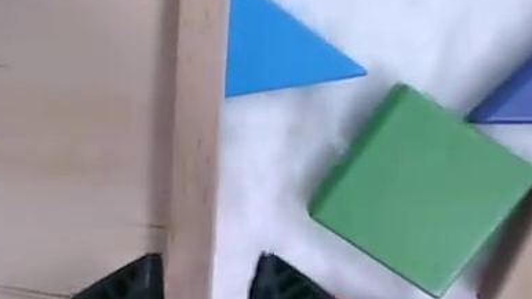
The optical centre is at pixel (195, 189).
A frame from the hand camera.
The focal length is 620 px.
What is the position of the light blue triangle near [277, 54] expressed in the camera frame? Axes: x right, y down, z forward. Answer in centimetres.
(1.8, -2.9, 13.4)
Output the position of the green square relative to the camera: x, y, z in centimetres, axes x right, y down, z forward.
(5.0, 0.0, 13.6)
